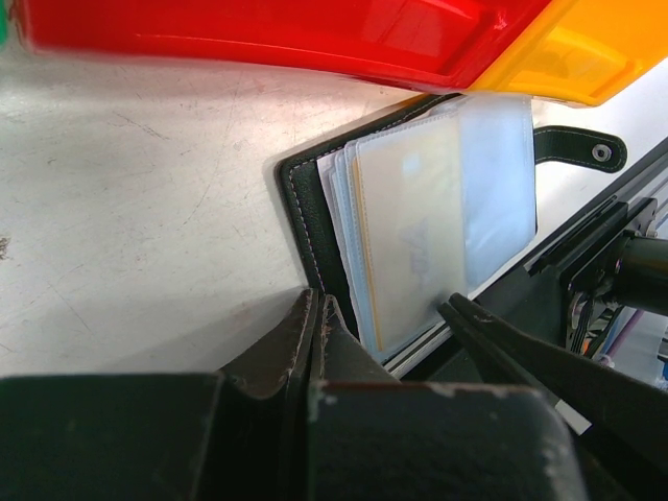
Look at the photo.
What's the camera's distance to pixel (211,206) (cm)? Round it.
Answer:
Maybe 12 cm.
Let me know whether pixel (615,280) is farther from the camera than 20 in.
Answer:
No.
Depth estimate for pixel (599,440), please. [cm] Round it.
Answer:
It's 12 cm away.
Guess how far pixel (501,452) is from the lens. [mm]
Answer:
29 mm, roughly.
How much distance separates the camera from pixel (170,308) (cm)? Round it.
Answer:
It's roughly 12 cm from the lens.
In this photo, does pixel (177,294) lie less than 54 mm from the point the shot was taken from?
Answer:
No.
